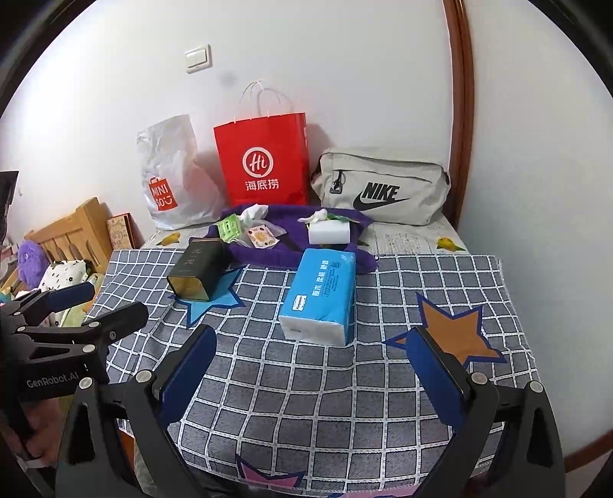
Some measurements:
3D dist point x=336, y=348 to point x=284, y=451	16cm.
true distance point x=428, y=310 to point x=155, y=131	72cm.
point x=336, y=348 depth value	31cm.
estimated depth of point x=312, y=278	35cm.
viewer distance to point x=284, y=451	20cm.
